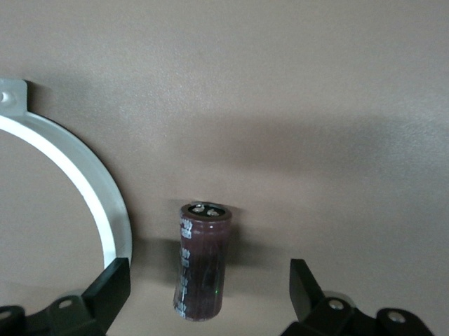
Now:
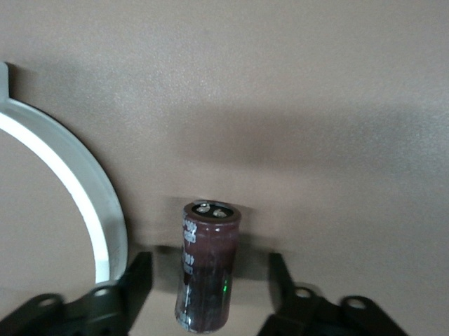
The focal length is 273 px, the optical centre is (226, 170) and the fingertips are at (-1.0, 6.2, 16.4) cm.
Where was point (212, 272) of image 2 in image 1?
[206, 265]
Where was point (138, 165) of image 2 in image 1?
[140, 171]
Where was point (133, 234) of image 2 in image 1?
[137, 232]
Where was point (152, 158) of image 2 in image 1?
[153, 164]
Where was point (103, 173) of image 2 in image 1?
[110, 178]
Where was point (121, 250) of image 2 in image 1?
[126, 247]
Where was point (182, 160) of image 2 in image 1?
[180, 166]
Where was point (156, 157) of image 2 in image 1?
[156, 164]
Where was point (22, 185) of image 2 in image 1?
[36, 188]
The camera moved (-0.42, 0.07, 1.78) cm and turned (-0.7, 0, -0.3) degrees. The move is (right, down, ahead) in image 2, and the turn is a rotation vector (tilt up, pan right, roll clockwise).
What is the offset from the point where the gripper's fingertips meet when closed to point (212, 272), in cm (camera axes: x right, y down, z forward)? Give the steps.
Match in image 1: (206, 265)
Lens distortion: small
Corrected for the turn = (206, 265) rotated by (0.7, 0, 0.3) degrees = (206, 261)
Parallax in y = 261 − 272 = -11 px
Pixels from centre = 261 − 170 = 91 px
Depth = (focal length × move down − pixels from centre × move ahead) / parallax = (273 × 0.07 − 91 × 1.78) / (-11) = (19.11 − 161.98) / (-11) = -142.87 / (-11) = 13.0 cm
Right of the camera = (x − centre x) × depth / focal length = (212 − 226) × 13.0 / 273 = -0.7 cm
Down from the camera = (y − centre y) × depth / focal length = (272 − 170) × 13.0 / 273 = 4.9 cm
Offset = (right, down, depth) − fingertips = (-0.7, 4.9, 13.0) − (-1.0, 6.2, 16.4) = (0.3, -1.3, -3.4) cm
Would the fingertips close on that exact spot? maybe
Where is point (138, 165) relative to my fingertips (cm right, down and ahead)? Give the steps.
Match in image 1: (140, 171)
Lens distortion: small
Corrected for the turn = (140, 171) rotated by (0.7, 0, 0.3) degrees = (140, 167)
Parallax in x = 140 − 138 = 2 px, too small to triangulate
Estimated depth ≈ 14.9 cm
Right of the camera = (x − centre x) × depth / focal length = (138 − 226) × 14.9 / 273 = -4.8 cm
Down from the camera = (y − centre y) × depth / focal length = (165 − 170) × 14.9 / 273 = -0.3 cm
Offset = (right, down, depth) − fingertips = (-4.8, -0.3, 14.9) − (-1.0, 6.2, 16.4) = (-3.8, -6.5, -1.5) cm
Would the fingertips close on that exact spot? no
